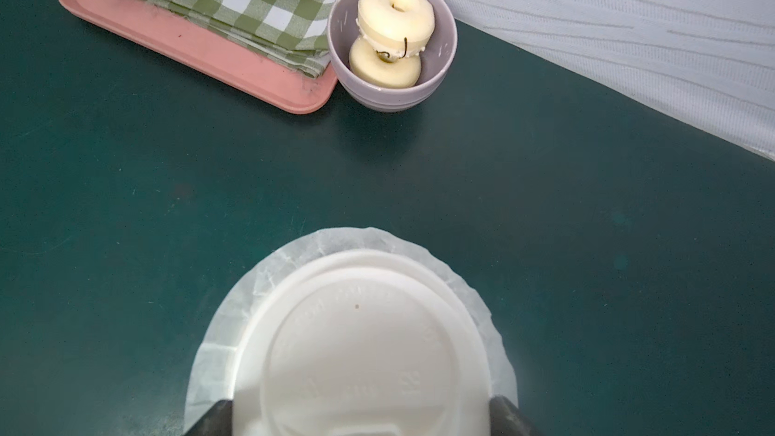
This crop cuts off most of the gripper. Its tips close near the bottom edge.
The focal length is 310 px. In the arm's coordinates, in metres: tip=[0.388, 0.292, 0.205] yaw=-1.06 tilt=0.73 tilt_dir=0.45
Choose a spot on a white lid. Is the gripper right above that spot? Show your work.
White lid: pixel (362, 380)
Spot straight below the gripper: (350, 421)
Offset right in the picture ≈ 0.004 m
Offset up in the picture ≈ 0.011 m
Picture right, in the arm's axes = (cos(yaw), sin(yaw)) = (cos(-1.06), sin(-1.06)) = (0.489, -0.872)
Picture up, in the arm's axes = (-sin(yaw), cos(yaw)) = (0.872, 0.489)
Move = offset right * picture right + offset up * picture up = 0.004 * (0.489, -0.872) + 0.011 * (0.872, 0.489) = (0.012, 0.002) m
Target = tip + move = (0.388, 0.292) + (0.012, 0.002) = (0.400, 0.294) m
Length of the move = sqrt(0.012^2 + 0.002^2) = 0.012 m
Lined up (within 0.02 m)? 0.012 < 0.02, so yes
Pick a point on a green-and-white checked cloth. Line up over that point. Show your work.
Green-and-white checked cloth: pixel (251, 6)
Spot straight below the gripper: (350, 421)
Offset right in the picture ≈ -0.104 m
Offset up in the picture ≈ 0.354 m
Picture right, in the arm's axes = (cos(yaw), sin(yaw)) = (cos(-1.06), sin(-1.06)) = (0.489, -0.872)
Picture up, in the arm's axes = (-sin(yaw), cos(yaw)) = (0.872, 0.489)
Move = offset right * picture right + offset up * picture up = -0.104 * (0.489, -0.872) + 0.354 * (0.872, 0.489) = (0.258, 0.264) m
Target = tip + move = (0.388, 0.292) + (0.258, 0.264) = (0.646, 0.556) m
Length of the move = sqrt(0.258^2 + 0.264^2) = 0.369 m
Lined up before the move (within 0.02 m)? 0.369 >= 0.02, so no
